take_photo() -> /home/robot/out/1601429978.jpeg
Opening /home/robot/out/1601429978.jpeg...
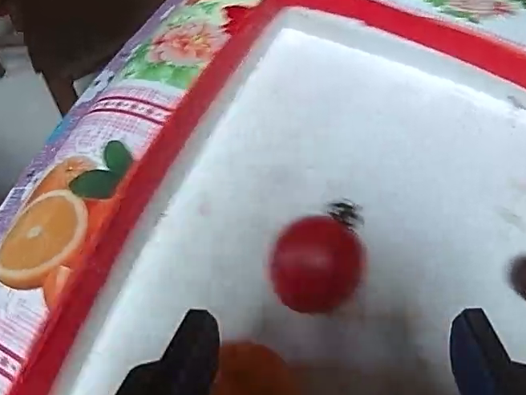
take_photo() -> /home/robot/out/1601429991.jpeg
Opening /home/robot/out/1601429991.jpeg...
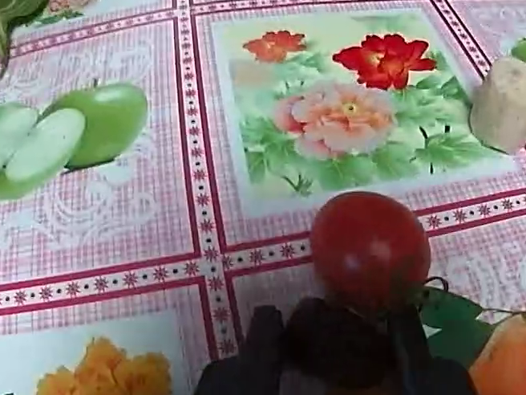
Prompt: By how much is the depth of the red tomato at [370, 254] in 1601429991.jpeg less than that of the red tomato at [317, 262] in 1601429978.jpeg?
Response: 1.5 inches

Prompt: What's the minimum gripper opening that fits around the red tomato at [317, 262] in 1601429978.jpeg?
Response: approx. 1.2 inches

